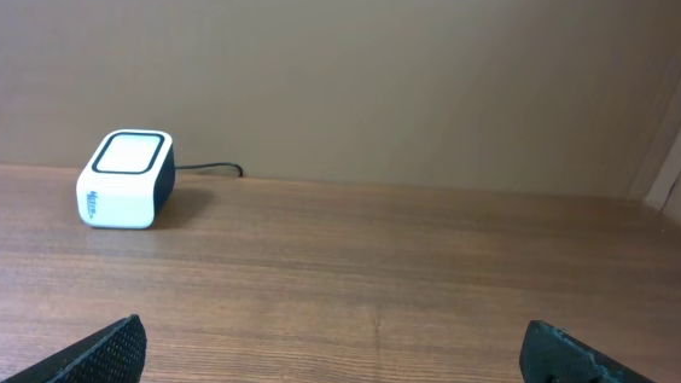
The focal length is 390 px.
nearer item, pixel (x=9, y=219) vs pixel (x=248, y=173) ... Pixel (x=9, y=219)
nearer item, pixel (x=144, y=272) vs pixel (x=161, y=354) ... Pixel (x=161, y=354)
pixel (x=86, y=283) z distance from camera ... 372 mm
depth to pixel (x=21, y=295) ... 352 mm
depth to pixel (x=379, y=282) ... 410 mm
